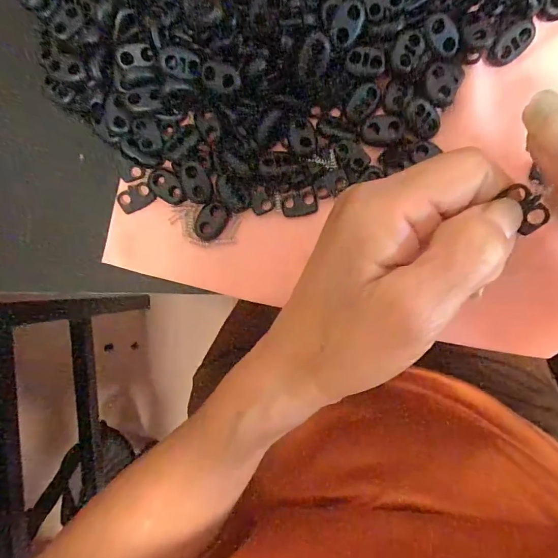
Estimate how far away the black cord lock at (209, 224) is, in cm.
20.7
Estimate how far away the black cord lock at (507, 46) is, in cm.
19.6
